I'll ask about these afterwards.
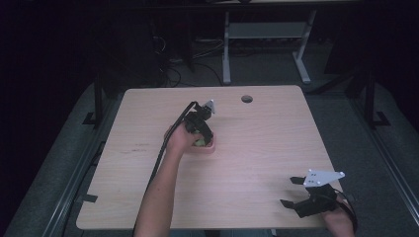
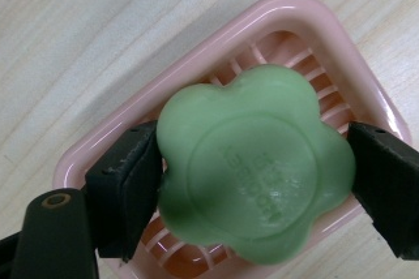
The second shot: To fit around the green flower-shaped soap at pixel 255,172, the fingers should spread 5cm.
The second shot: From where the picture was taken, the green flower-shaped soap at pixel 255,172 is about 7cm away.
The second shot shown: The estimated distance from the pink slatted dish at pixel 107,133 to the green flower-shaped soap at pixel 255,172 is 6cm.
